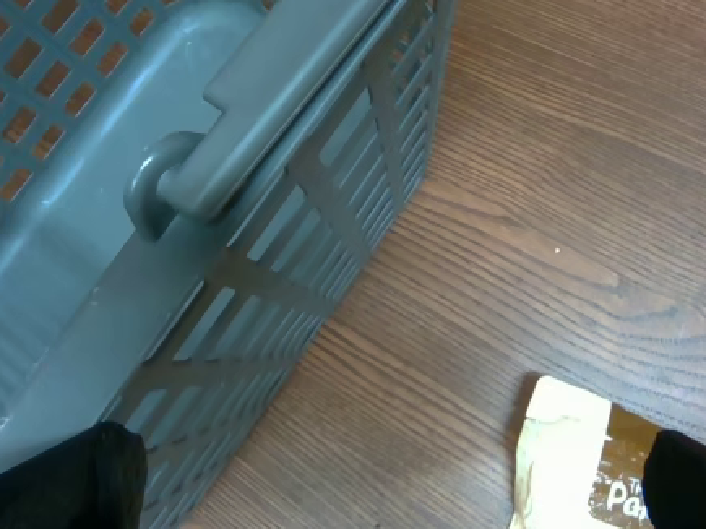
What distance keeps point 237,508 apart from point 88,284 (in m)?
0.188

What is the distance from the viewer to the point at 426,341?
35.1cm

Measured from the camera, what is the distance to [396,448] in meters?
0.342

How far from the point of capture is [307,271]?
0.225m

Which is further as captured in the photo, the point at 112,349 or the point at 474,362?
the point at 474,362

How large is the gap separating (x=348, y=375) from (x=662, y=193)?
24.5cm

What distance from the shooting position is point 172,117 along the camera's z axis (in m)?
0.398

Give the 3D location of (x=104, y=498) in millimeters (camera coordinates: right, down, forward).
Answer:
(-41, 39, 90)

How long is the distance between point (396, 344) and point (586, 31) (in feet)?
0.873

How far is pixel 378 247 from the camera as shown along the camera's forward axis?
0.370 metres

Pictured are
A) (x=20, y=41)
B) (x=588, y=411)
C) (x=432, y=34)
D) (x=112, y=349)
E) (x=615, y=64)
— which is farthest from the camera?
(x=615, y=64)

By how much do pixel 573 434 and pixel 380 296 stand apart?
0.489 feet

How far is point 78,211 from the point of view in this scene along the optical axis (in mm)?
398

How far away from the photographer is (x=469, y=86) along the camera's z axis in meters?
0.382

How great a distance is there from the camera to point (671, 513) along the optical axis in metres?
0.084

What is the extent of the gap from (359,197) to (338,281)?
0.269 ft

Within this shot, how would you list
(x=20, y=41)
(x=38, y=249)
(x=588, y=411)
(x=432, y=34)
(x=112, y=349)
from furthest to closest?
(x=38, y=249) → (x=20, y=41) → (x=588, y=411) → (x=432, y=34) → (x=112, y=349)

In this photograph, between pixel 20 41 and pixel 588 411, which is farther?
pixel 20 41

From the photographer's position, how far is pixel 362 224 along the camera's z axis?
10.46 inches

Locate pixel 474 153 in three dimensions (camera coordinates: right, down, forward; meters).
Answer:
(0.087, -0.079, 0.371)

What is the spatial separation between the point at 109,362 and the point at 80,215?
31.8 cm

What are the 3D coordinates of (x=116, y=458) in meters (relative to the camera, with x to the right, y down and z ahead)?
(-0.041, 0.033, 0.093)

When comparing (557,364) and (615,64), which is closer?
(557,364)
